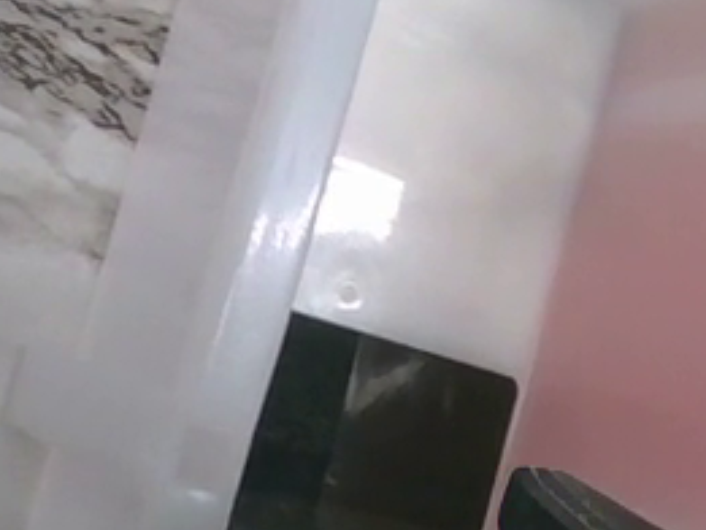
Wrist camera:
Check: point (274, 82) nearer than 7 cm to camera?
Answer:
no
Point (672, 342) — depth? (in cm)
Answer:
23.0 cm
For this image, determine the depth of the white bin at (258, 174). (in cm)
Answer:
14.0 cm
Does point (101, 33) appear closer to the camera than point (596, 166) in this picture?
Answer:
yes
